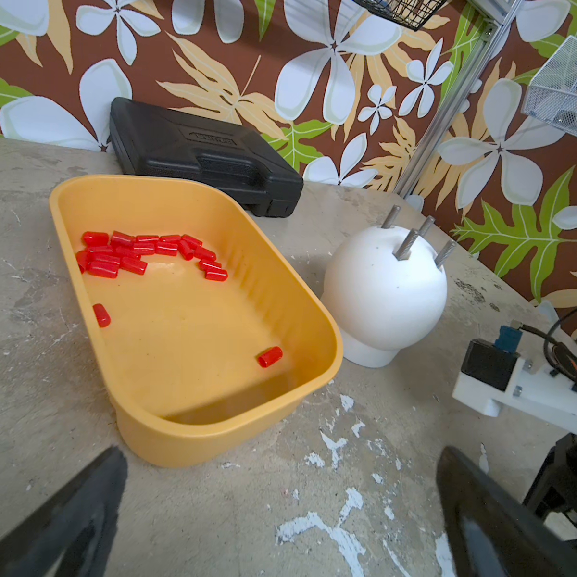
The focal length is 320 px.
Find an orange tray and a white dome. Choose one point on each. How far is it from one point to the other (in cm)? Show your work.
Orange tray: pixel (206, 439), depth ≈ 15.9 cm
White dome: pixel (384, 299), depth ≈ 27.7 cm
Difference in the image plane ≈ 13.7 cm
Depth difference = 27.7 − 15.9 = 11.8 cm
Straight-line distance = √(difference in the image plane² + depth difference²) = √(13.7² + 11.8²) = 18.1 cm
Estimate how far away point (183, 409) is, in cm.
22.6
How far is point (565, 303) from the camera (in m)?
0.637
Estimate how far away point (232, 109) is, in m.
0.545
